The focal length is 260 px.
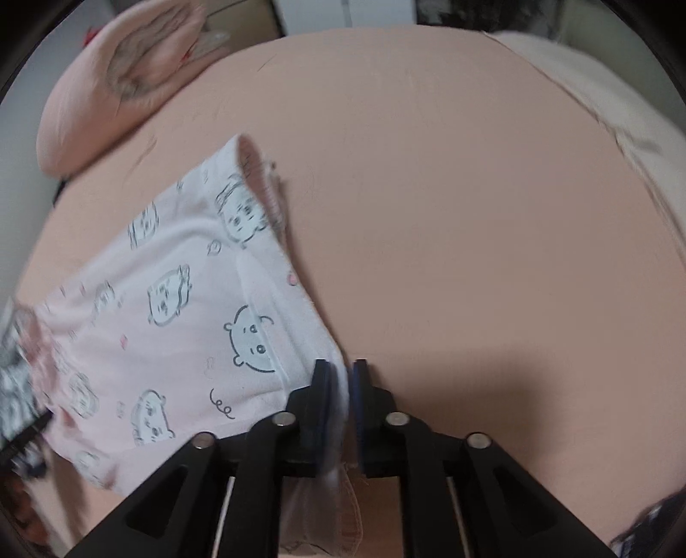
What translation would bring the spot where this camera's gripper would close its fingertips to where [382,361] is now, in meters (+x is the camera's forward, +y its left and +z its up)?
(0.006, -0.021, 0.003)

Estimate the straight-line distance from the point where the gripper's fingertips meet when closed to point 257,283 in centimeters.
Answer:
6.8

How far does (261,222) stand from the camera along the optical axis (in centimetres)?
15.2

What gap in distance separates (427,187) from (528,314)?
11.5cm

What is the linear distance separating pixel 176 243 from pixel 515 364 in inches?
9.56

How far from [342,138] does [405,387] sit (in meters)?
0.220

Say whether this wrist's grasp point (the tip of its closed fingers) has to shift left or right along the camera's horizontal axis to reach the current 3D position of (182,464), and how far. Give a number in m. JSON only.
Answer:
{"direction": "left", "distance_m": 0.045}

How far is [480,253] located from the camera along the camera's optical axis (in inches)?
5.93

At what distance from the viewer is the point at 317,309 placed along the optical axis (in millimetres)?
153

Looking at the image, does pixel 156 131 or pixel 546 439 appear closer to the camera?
pixel 546 439

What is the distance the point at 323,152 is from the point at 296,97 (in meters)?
0.167

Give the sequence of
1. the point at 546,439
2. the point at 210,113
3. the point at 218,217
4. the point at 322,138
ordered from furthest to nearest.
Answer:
the point at 210,113 → the point at 322,138 → the point at 218,217 → the point at 546,439

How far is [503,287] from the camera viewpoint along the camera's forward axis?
0.457 ft

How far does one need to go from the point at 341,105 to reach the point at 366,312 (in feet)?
0.850

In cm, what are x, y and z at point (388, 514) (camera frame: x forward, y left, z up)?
(9.9, -2.4, -10.9)

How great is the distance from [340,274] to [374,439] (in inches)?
4.16

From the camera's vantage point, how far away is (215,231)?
0.532 feet

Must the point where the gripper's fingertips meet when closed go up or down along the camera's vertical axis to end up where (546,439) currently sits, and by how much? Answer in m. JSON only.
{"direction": "down", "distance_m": 0.043}

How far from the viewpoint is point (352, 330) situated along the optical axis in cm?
14.5

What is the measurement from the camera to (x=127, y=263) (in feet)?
0.613

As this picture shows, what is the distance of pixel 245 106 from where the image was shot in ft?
1.007

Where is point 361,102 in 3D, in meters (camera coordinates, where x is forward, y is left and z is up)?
(0.250, -0.024, 0.231)

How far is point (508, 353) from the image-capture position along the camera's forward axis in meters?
0.124

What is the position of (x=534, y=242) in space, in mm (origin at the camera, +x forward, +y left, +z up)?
(147, -137, 39)

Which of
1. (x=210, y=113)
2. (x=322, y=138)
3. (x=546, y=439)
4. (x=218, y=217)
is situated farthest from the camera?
(x=210, y=113)

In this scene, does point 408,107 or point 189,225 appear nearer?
point 189,225

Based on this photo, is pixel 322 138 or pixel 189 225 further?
pixel 322 138
